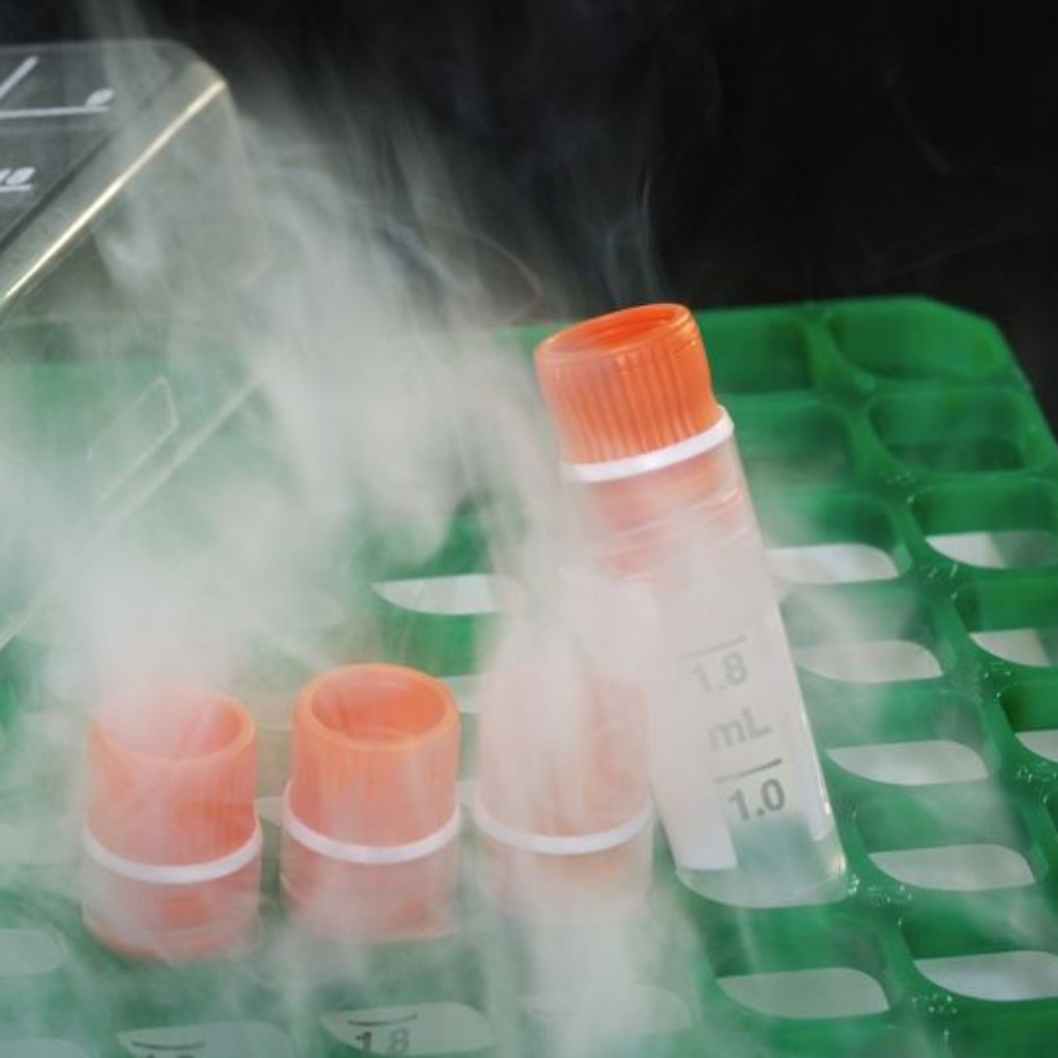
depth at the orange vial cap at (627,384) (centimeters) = 28
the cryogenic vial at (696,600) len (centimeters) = 5
